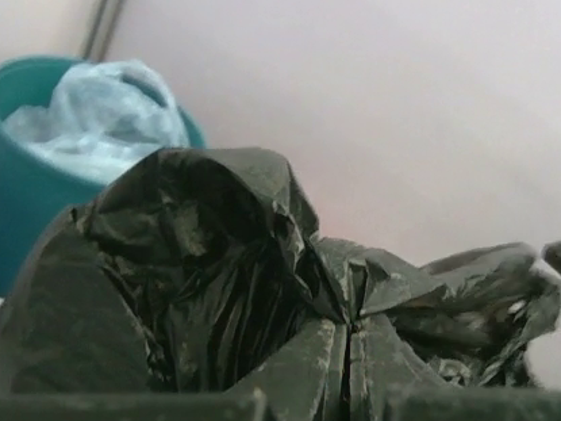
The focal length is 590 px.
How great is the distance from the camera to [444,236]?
0.845 metres

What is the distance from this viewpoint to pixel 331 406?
0.076 m

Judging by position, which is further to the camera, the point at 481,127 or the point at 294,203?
the point at 481,127

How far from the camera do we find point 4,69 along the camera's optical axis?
0.685 m

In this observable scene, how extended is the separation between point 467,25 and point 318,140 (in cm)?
26.7

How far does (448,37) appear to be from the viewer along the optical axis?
0.744m

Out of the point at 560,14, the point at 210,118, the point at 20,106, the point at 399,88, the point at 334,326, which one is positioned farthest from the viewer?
the point at 210,118

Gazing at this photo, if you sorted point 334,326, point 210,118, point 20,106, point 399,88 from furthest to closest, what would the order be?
1. point 210,118
2. point 399,88
3. point 20,106
4. point 334,326

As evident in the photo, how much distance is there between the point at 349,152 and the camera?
0.861 meters

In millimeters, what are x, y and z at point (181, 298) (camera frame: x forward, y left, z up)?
(152, 24, -22)

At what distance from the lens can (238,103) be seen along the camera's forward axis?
0.909m

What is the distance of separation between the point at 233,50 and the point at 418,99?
0.285 metres

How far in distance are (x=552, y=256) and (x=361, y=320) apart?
35.7 cm

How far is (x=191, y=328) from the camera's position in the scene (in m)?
0.152

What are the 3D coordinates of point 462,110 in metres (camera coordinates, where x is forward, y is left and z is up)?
(0.768, -0.248, 0.135)

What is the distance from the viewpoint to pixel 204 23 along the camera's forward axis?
883 mm

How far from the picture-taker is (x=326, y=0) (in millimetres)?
795

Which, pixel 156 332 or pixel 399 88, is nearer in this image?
pixel 156 332

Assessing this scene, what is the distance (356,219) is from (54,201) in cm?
44.0

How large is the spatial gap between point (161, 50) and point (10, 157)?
1.253 ft

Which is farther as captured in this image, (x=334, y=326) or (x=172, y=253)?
(x=172, y=253)

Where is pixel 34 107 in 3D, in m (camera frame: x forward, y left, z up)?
(0.737, 0.288, 0.121)

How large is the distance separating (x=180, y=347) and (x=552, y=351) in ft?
2.741
